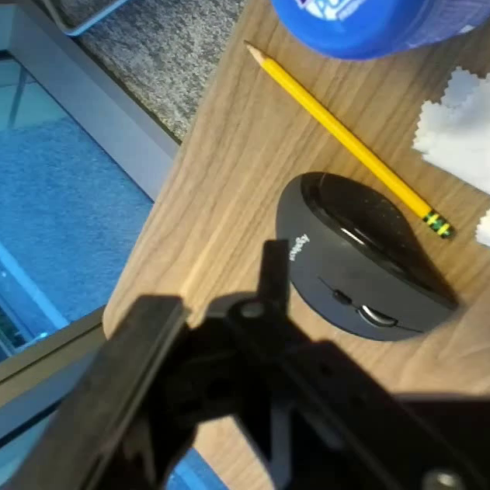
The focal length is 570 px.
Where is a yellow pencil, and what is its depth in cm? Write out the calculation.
Position in the image: (349, 140)
Opposite edges: (246, 45), (451, 236)
Apparent size = sqrt((451 - 246)**2 + (236 - 45)**2) = 280 px
True size ~ 14.8 cm
Distance = focal length * true size / apparent size = 570 * 14.8 / 280 = 30.1 cm
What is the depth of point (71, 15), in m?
1.437
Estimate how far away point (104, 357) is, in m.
0.097
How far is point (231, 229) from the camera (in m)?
0.362
